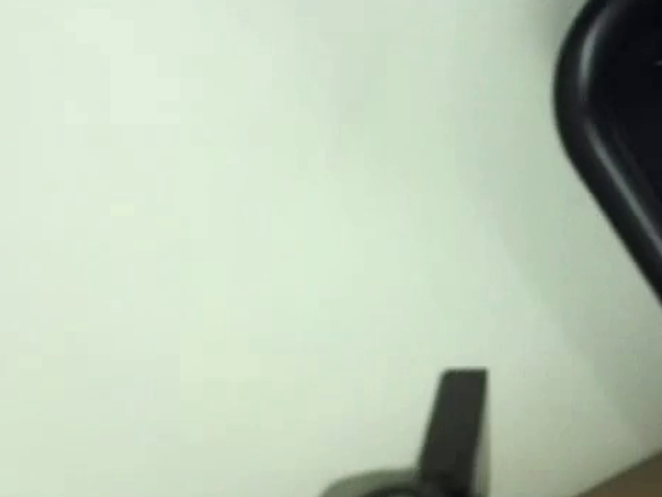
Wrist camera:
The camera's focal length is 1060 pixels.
Question: How far is pixel 372,461 from me, looking through this camera (centimetres)? Just the number.
Answer: 33.5

Question: How far away does pixel 238,222 sit from the point where this was shot (centimetres)? Just the number.
Answer: 31.7

Question: distance from camera to pixel 199,127 (centimetres)? Just the number.
Answer: 31.0

Question: Measure how far pixel 199,127 and pixel 372,461 are from each other. Give it in centimetres. Just the number.
Answer: 11.4

Question: How far from the camera would you say pixel 75,198 is (centimetres)? Just the number.
Answer: 32.1

Question: Not the pixel distance, the real one: how far is pixel 75,198 from pixel 53,424 (centimetres)? Just the number.
Answer: 7.2

